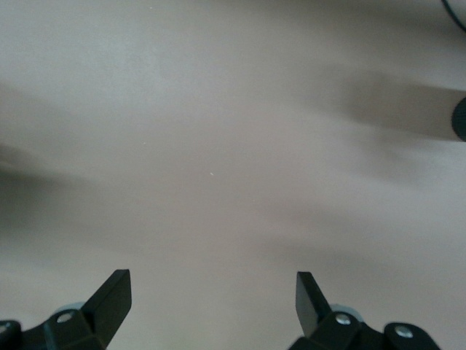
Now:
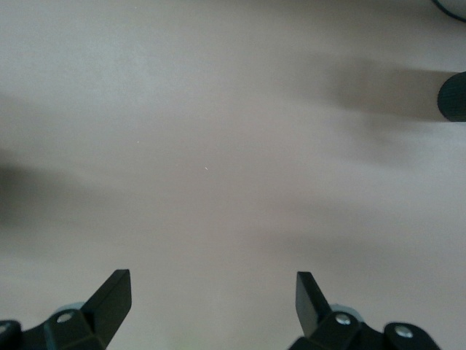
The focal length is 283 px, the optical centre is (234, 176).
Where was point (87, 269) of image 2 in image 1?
[84, 268]
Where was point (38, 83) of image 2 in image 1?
[48, 78]
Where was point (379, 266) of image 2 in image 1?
[382, 284]
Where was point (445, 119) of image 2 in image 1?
[458, 139]
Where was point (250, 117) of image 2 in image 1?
[259, 125]
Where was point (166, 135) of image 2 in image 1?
[173, 137]
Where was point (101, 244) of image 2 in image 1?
[100, 244]
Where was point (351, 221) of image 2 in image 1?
[356, 236]
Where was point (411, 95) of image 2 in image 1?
[424, 112]
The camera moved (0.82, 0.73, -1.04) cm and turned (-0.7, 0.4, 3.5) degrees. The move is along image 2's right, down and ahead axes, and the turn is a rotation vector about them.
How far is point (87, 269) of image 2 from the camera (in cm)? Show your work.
Same point in image 1: (84, 268)
Lens distortion: small
Without the rotation = (84, 268) rotated by (0.7, -0.4, -3.5) degrees = (88, 274)
Disparity in y = 274 - 269 = 5 px, too small to triangulate
Depth by eye ≈ 63.3 cm
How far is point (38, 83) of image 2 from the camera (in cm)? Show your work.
Same point in image 1: (48, 78)
Lens distortion: small
Without the rotation = (48, 78) rotated by (0.7, -0.4, -3.5) degrees = (39, 85)
Disparity in y = 85 - 83 = 2 px, too small to triangulate
Depth by eye ≈ 55.6 cm
